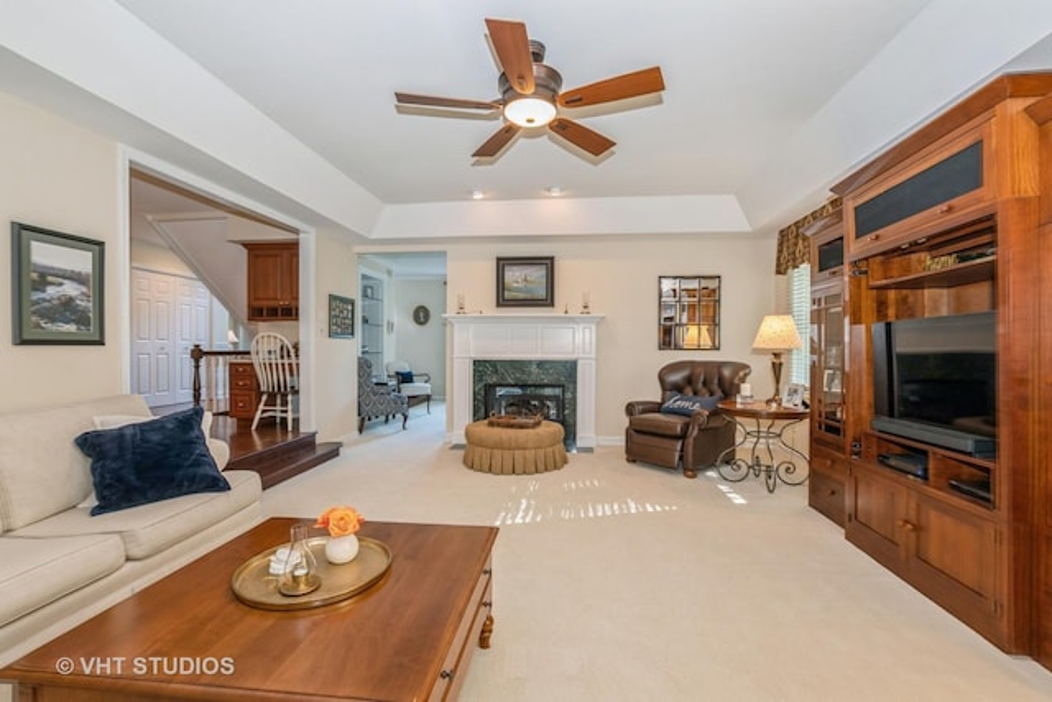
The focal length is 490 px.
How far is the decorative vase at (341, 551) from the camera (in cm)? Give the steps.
Edge pixels: (324, 549), (359, 549)
True span ~ 12.2 cm
Span in pixels = 359 - 324 = 35 px
Distance from the camera = focal length * true span / span in pixels = 490 * 12.2 / 35 = 170.8 cm
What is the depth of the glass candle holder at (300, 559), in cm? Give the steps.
Edge pixels: (293, 525), (310, 593)
True span ~ 22.8 cm
Span in pixels = sqrt((310 - 293)**2 + (593 - 525)**2) = 70 px
Distance from the camera = focal length * true span / span in pixels = 490 * 22.8 / 70 = 159.6 cm
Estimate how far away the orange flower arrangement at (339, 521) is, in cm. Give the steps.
Edge pixels: (315, 521), (363, 521)
True span ~ 16.4 cm
Span in pixels = 363 - 315 = 48 px
Distance from the camera = focal length * true span / span in pixels = 490 * 16.4 / 48 = 167.4 cm
